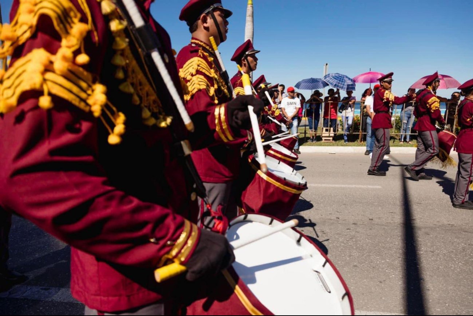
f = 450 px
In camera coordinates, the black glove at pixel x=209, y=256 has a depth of 1.115m.
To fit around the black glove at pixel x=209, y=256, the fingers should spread 0.088m.
